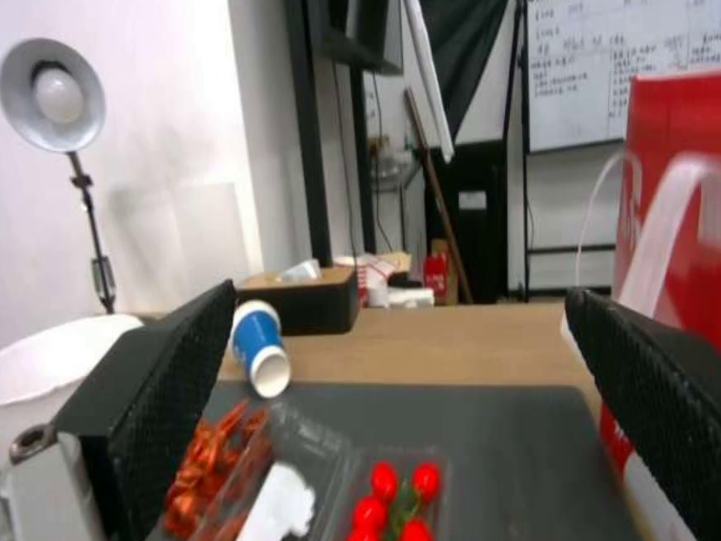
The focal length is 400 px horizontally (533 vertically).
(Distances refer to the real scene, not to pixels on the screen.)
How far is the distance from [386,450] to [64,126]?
599mm

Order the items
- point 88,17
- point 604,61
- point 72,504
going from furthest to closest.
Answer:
point 604,61, point 88,17, point 72,504

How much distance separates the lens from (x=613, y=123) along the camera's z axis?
220.9 cm

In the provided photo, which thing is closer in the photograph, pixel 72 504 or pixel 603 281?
pixel 72 504

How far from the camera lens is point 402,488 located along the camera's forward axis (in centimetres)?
41.1

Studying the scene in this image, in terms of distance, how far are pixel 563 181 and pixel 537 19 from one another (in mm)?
754

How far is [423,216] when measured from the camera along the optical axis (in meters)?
2.702

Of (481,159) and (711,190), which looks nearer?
(711,190)

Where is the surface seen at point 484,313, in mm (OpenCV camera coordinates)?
(238, 62, 768)

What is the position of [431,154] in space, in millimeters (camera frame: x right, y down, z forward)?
(471, -573, 2666)

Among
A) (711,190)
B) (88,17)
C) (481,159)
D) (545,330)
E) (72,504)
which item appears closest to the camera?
(72,504)

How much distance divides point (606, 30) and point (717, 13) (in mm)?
480

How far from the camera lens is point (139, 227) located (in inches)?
36.82

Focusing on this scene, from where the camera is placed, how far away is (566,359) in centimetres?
59.9

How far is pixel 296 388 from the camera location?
0.624 meters

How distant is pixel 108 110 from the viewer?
2.889 feet

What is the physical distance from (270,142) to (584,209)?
2.291 meters

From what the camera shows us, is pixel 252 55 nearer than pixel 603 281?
Yes

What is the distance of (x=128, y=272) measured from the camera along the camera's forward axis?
3.196 ft

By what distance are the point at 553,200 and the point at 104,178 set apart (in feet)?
8.075

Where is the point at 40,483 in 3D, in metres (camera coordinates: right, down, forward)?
(-0.049, 0.024, 0.061)

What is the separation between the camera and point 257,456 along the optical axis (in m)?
0.412

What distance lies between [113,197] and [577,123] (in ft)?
7.513
